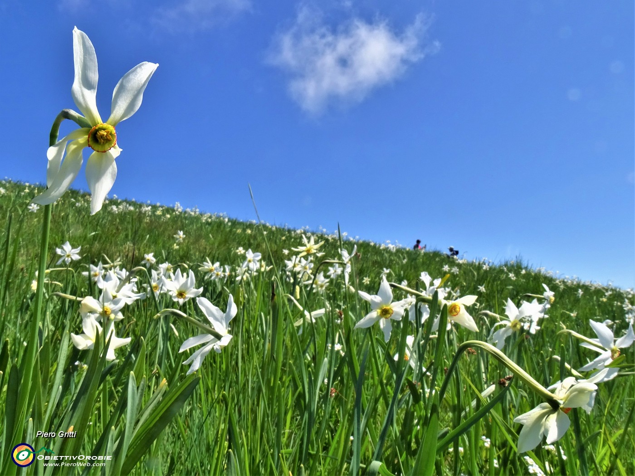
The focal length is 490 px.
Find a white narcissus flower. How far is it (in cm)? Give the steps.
Pixel: (96, 128)
Opposite edges: (55, 201), (91, 43)
Size in the image = sqrt((91 - 55)**2 + (201 - 43)**2) = 162 px
Real size ~ 5.5 cm
Distance = focal length * real size / size in the image = 490 * 5.5 / 162 = 16.6 cm
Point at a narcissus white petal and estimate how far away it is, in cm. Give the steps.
Pixel: (85, 76)
Opposite edges: (75, 26), (92, 124)
Size in the image = sqrt((92 - 75)**2 + (124 - 26)**2) = 99 px
Real size ~ 3.3 cm
Distance = focal length * real size / size in the image = 490 * 3.3 / 99 = 16.3 cm
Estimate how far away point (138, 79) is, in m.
0.17
